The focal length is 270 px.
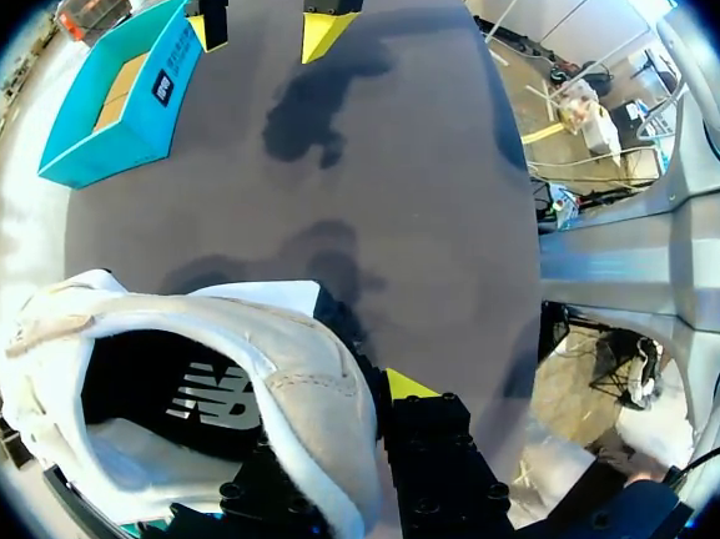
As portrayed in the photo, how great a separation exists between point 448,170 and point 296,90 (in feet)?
0.933

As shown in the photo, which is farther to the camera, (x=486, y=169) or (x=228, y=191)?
(x=486, y=169)

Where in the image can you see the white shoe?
[300,381]

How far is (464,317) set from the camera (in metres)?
0.380

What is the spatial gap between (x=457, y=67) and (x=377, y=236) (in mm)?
398

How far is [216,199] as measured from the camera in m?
0.341

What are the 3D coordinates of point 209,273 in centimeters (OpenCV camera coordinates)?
(-21.9, 0.6, 33.9)

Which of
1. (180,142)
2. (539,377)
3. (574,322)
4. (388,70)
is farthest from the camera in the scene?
(539,377)

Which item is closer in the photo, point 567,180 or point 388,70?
point 388,70

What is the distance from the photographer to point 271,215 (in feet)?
1.150

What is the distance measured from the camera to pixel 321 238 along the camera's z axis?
14.09 inches

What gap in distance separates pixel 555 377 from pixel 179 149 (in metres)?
2.059

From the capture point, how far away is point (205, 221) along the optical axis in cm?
33.9

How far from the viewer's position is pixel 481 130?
39.0 cm

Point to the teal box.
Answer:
(107, 100)

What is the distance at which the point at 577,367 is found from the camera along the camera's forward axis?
130.2cm

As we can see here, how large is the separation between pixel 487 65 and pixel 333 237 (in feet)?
1.683

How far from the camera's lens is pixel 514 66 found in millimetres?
1271

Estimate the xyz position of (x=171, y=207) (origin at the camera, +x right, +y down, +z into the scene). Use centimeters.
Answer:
(-29.8, -9.7, 33.2)
